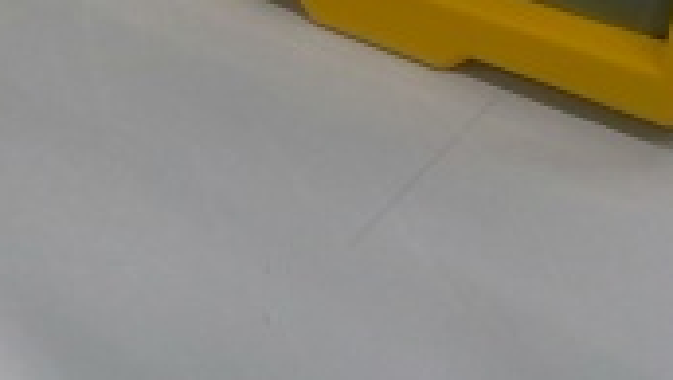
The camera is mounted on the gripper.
1. Not the pixel distance, the real one: how far is the surface at (424, 154) from the surface at (663, 9)?
around 7.2 cm
2. How far is the surface at (322, 233) from where the picture was taken?
around 20.9 cm
3. Estimate depth: the surface at (663, 9).
around 21.7 cm
4. I'd like to know which is nearer the camera: the surface at (99, 190) or the surface at (142, 342).
the surface at (142, 342)
5. ok so the surface at (275, 60) and the surface at (404, 237), which one is further away from the camera in this shot
the surface at (275, 60)
6. So how far away from us is the surface at (424, 154) in this picture?
around 23.1 cm
